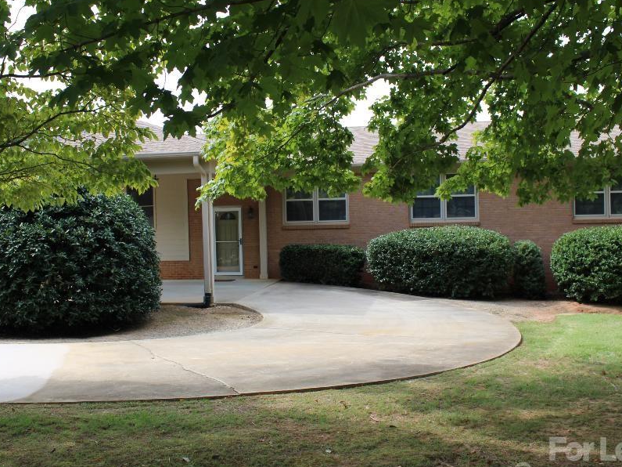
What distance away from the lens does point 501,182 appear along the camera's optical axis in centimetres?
924

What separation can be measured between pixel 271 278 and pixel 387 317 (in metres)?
7.63

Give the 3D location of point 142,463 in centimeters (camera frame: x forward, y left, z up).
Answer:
(430, 120, -164)

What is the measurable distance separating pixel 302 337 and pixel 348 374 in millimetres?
2685

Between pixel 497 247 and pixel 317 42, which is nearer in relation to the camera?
pixel 317 42

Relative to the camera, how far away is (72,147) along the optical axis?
667cm

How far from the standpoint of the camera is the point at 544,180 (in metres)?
9.99

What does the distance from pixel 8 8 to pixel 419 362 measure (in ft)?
19.9

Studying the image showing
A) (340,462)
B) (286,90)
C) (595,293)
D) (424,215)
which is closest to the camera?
(340,462)

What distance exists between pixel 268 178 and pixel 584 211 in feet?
43.0

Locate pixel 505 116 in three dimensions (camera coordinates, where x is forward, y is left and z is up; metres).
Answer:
(8.16, -2.57, 1.55)

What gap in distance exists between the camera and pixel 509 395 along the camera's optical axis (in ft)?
20.7

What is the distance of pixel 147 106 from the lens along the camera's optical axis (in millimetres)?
3590

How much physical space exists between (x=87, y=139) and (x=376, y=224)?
1258cm

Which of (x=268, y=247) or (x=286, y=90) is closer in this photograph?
(x=286, y=90)

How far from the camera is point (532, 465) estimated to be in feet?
14.3

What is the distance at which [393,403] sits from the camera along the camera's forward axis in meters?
5.93

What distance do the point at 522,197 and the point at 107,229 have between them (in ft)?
22.1

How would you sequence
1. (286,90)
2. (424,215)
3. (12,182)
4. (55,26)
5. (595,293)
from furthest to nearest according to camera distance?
(424,215)
(595,293)
(12,182)
(286,90)
(55,26)

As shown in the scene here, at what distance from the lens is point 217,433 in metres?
4.95

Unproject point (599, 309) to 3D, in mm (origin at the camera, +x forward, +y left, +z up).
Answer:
(14016, -6506, -1704)

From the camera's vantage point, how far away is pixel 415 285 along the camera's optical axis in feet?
52.8

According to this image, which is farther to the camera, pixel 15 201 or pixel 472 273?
pixel 472 273
